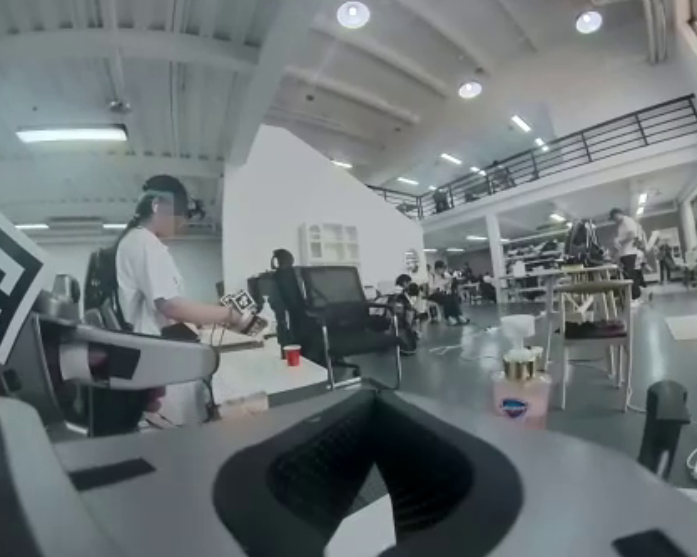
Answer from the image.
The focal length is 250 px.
What is the distance between the camera and the soap bottle at (520, 387) (meters)? Roughly 0.24m
Farther one, point (554, 154) or point (582, 276)? Point (554, 154)
Checking: how far is point (188, 134) from my camera right now (meters)? Roughly 2.35m
For this photo, is point (335, 32) or point (396, 353) closer to the camera? Point (396, 353)
Please report the distance between the lens and point (442, 74). I need it in meters. Roughly 4.88m
Camera distance of point (289, 387) (meters)? Roughly 0.87m
What is the Euclidean distance between point (289, 387) and point (582, 276) (meters)? Roughly 1.88m
